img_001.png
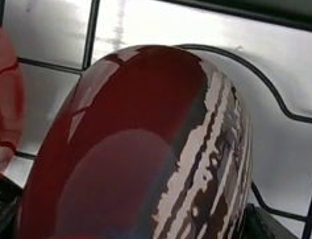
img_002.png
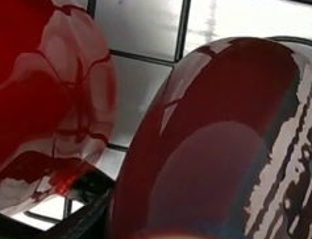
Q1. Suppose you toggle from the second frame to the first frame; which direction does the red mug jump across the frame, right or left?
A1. left

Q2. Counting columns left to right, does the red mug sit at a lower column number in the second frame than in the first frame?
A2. no

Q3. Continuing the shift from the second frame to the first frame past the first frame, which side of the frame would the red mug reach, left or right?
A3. left

